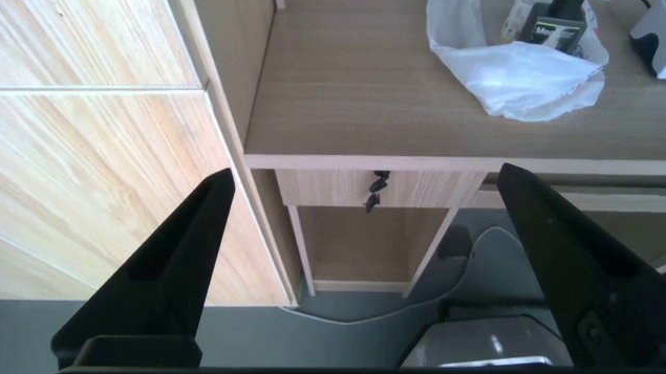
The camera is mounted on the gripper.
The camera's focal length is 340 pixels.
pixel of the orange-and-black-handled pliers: Not in view
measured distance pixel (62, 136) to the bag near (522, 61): 51.5 cm
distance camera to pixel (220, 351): 93.5 cm
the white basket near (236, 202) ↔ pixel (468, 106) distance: No white basket in view
